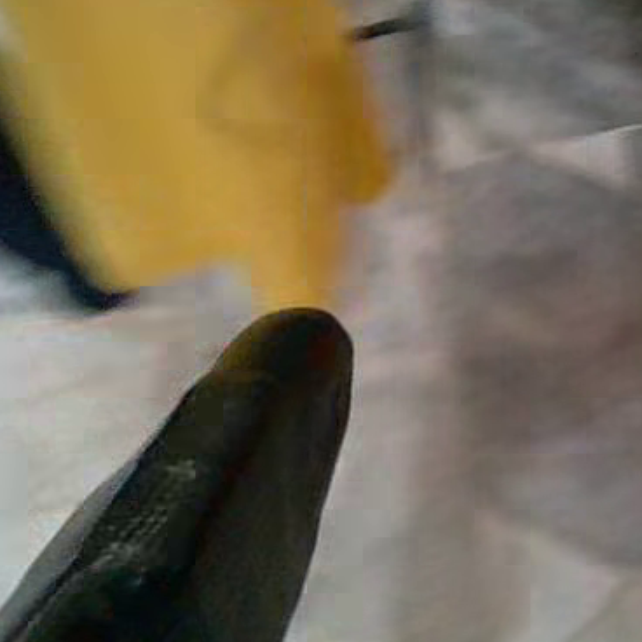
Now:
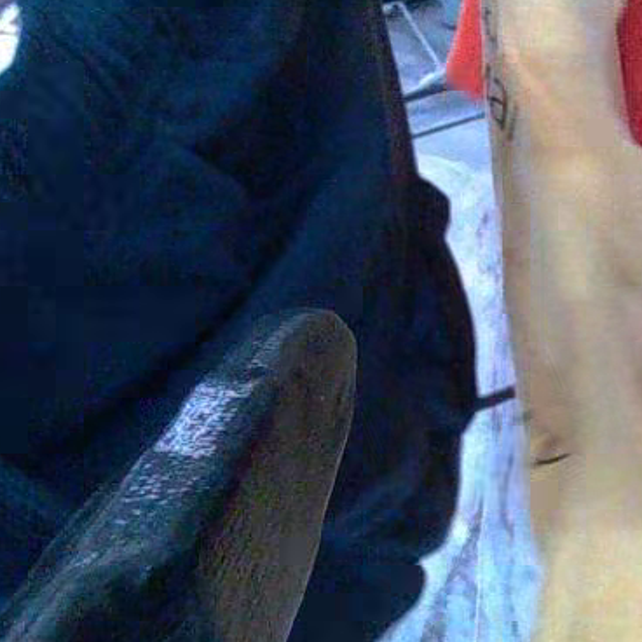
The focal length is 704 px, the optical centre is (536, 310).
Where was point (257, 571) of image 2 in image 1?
on the gripper
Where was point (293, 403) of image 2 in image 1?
on the gripper
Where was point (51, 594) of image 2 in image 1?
on the gripper
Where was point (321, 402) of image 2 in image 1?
on the gripper
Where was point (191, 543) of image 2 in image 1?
on the gripper
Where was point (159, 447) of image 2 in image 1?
on the gripper
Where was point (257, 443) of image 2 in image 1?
on the gripper
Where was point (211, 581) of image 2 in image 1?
on the gripper
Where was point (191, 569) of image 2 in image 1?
on the gripper
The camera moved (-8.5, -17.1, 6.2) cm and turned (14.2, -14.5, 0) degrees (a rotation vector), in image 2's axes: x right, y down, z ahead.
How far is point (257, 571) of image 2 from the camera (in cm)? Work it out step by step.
Same point in image 1: it moves with the camera, so can't triangulate
Depth ≈ 6.9 cm
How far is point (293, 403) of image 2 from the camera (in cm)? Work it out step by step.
Same point in image 1: it moves with the camera, so can't triangulate
Depth ≈ 7.7 cm
